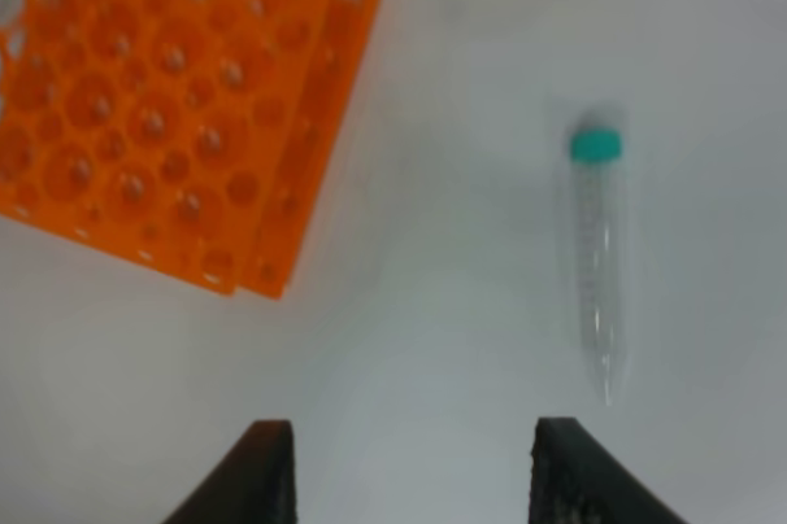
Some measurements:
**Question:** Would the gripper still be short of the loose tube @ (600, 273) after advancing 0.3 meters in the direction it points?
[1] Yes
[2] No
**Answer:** 2

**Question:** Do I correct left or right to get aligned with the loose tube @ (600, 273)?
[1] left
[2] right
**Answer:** 2

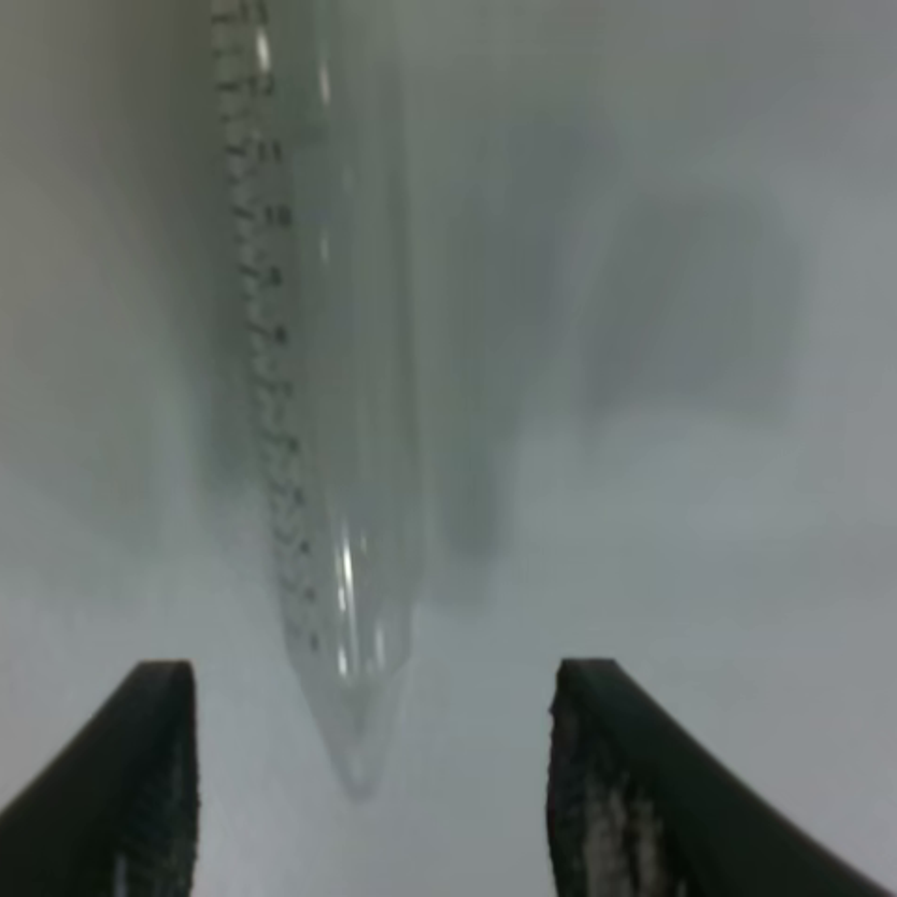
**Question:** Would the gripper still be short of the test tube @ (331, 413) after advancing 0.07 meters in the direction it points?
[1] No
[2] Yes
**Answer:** 1

